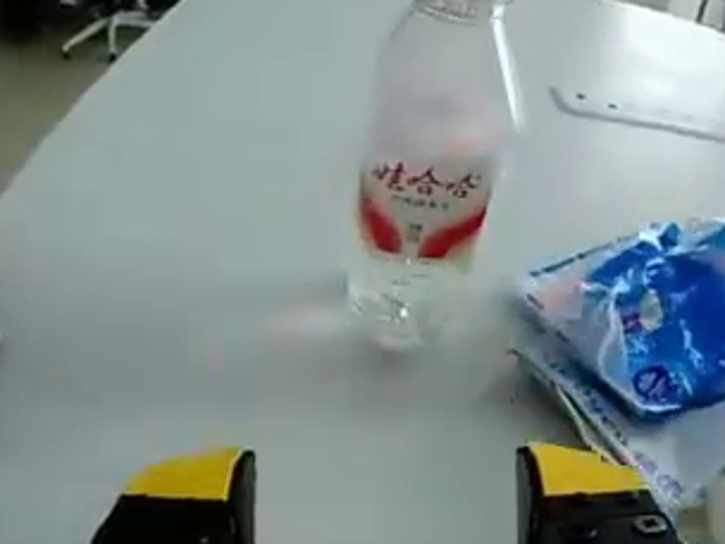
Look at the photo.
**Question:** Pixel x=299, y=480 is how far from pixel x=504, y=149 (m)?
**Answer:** approximately 0.144 metres

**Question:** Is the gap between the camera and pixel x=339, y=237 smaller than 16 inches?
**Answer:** yes

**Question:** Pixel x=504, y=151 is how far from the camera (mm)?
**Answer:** approximately 162 millimetres

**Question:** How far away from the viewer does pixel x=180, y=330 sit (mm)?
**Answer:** approximately 228 millimetres

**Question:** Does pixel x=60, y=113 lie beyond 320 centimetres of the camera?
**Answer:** no

